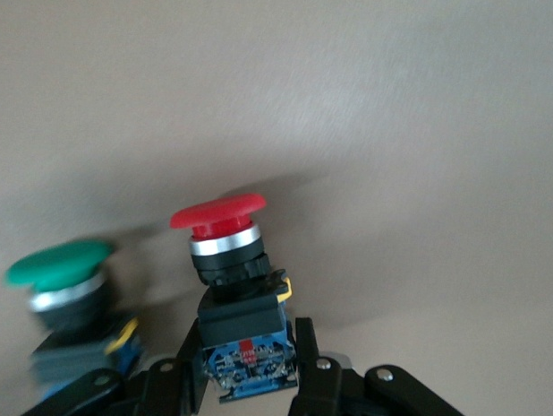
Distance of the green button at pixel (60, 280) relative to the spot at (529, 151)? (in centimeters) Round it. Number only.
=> 22
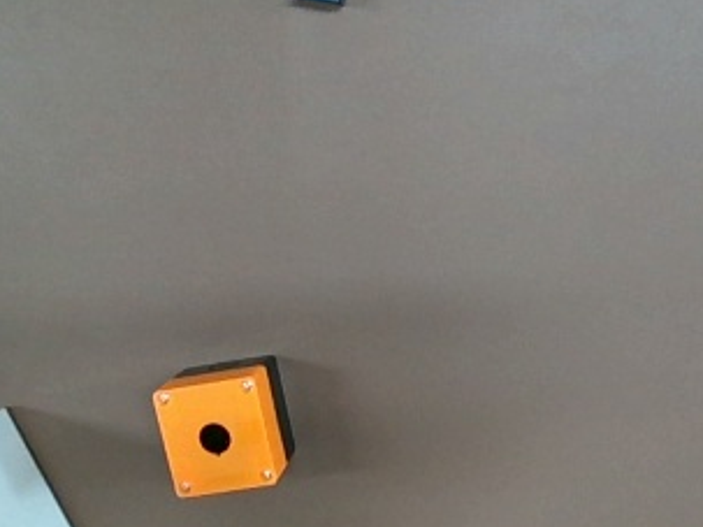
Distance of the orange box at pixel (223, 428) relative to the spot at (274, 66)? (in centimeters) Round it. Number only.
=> 25
